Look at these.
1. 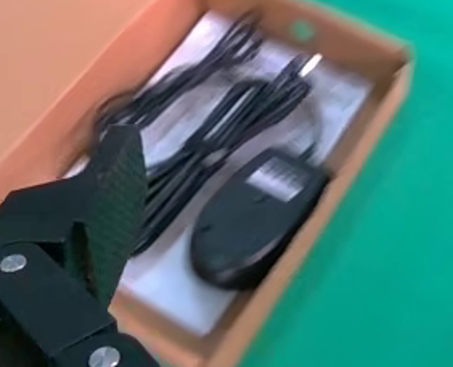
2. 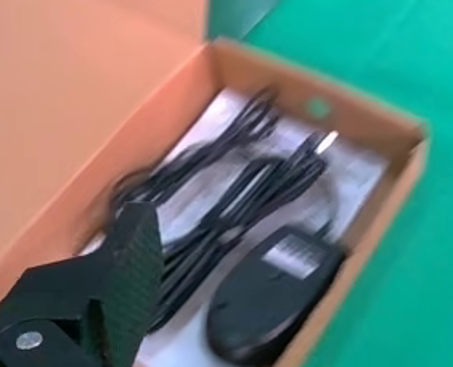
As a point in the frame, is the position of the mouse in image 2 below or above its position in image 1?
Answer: below
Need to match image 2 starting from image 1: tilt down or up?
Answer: up
